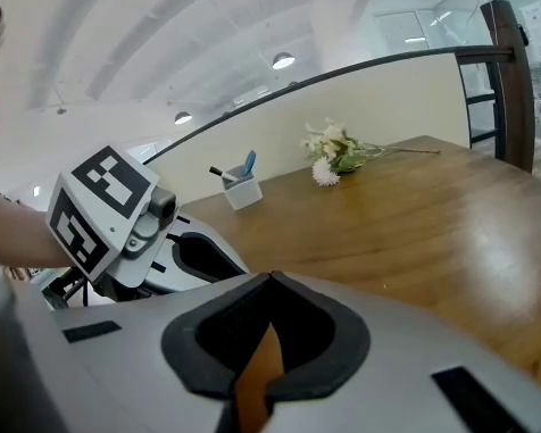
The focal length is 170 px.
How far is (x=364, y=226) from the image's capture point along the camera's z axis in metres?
0.211

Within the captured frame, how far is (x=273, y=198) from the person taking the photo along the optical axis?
423mm

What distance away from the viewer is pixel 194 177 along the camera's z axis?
0.687 m

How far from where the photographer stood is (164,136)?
4338 mm

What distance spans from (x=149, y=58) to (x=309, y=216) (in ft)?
15.661

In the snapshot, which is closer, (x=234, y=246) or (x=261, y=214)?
(x=234, y=246)

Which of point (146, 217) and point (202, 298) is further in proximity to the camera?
point (146, 217)

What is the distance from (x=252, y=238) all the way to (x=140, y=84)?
5361mm

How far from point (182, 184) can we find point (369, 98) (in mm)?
812

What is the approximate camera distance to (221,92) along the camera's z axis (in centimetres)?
466.4

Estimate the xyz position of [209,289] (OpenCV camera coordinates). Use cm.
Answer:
(-3.2, 4.0, 8.9)

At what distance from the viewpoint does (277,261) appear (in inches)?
8.76

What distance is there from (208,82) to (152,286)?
19.386 ft

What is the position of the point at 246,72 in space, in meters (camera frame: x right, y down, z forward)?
(-0.798, -4.449, 4.159)

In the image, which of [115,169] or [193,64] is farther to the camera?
[193,64]

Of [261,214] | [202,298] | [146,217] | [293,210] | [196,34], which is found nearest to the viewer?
[202,298]

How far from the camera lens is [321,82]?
42.1 centimetres

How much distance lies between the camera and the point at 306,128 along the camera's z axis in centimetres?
50.0

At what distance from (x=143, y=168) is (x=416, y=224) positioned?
298 mm

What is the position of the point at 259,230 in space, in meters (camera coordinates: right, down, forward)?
(-0.020, 0.025, 0.312)

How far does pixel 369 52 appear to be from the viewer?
178.4 centimetres

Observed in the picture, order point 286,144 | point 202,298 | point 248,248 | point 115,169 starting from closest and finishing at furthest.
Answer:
point 202,298 → point 115,169 → point 248,248 → point 286,144

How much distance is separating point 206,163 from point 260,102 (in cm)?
31.9
